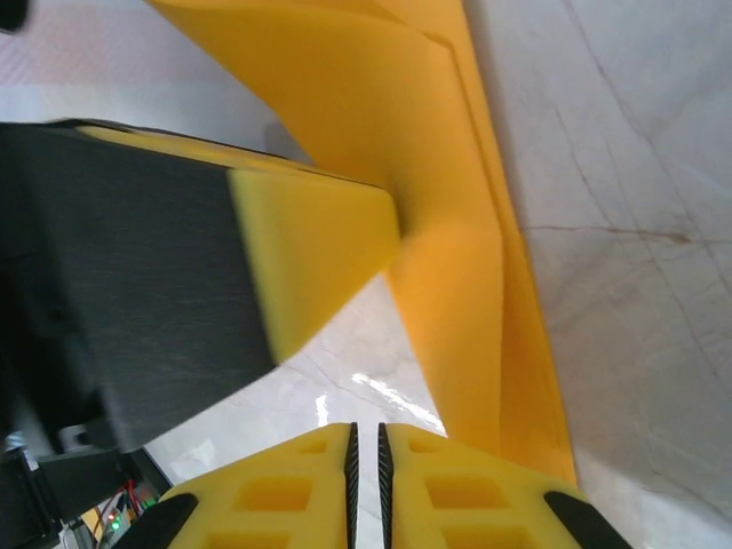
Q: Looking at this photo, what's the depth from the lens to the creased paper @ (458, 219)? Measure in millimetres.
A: It's 93 millimetres away.
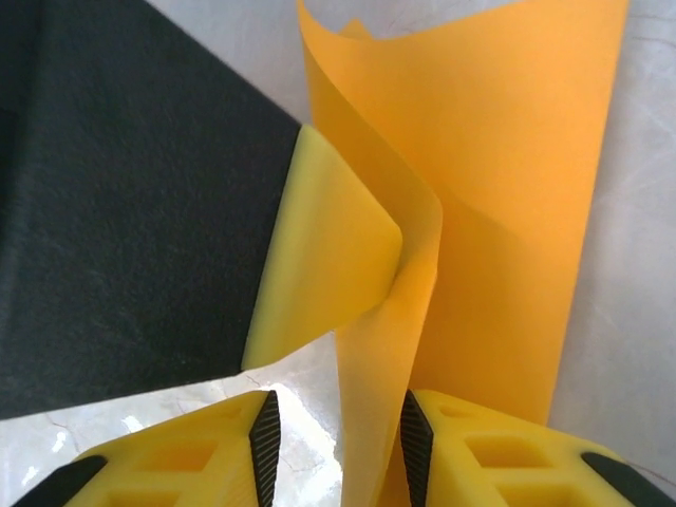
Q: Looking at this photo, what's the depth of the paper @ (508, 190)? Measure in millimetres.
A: It's 94 millimetres away.
